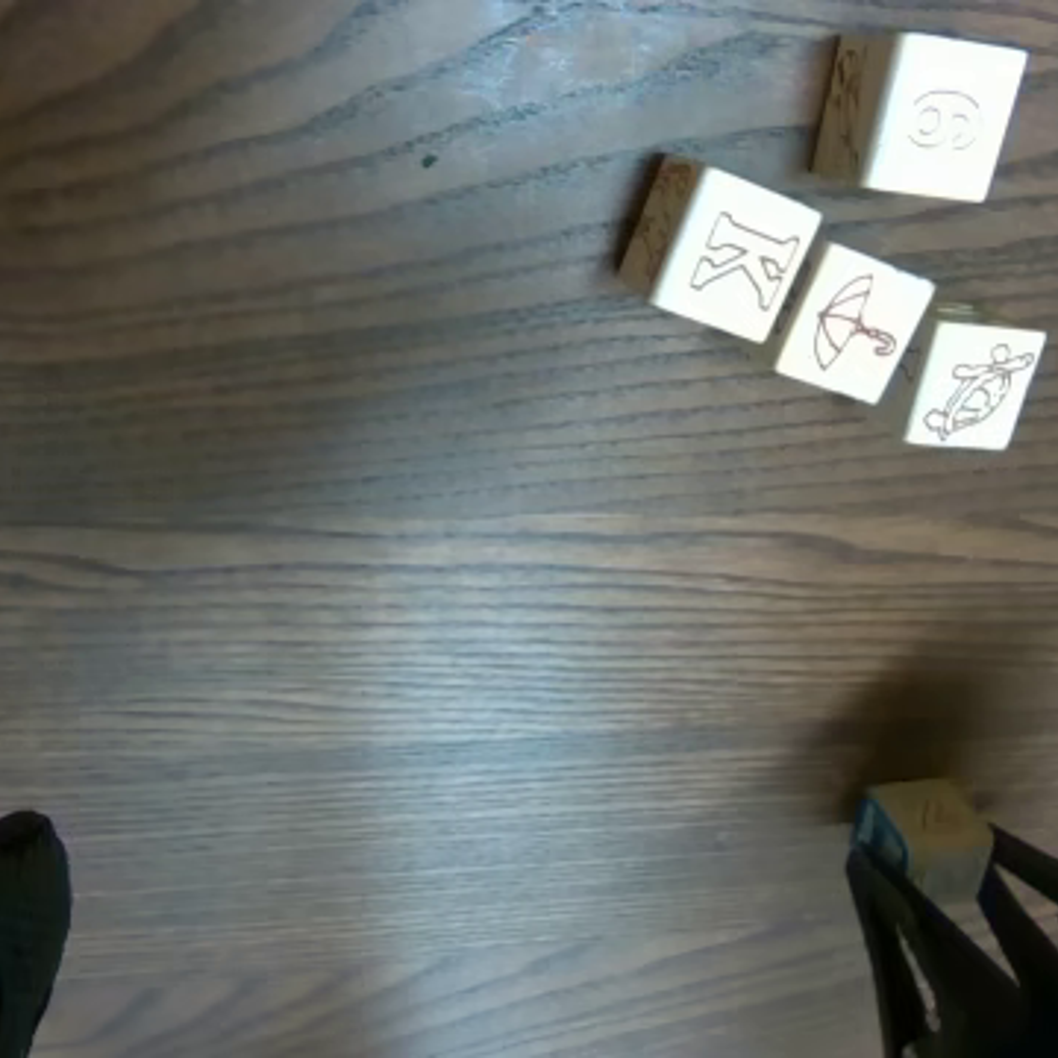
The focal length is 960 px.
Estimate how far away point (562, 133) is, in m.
0.212
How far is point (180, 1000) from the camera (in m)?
0.304
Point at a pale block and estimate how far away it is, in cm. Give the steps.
Position in the image: (715, 254)
Edges: (691, 317), (745, 180)
Size in the image = √((745 − 691)² + (317 − 180)²) = 147 px
Real size ≈ 2.9 cm
Depth = focal length × real size / size in the image = 960 × 2.9 / 147 = 18.9 cm
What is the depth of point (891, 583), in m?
0.286
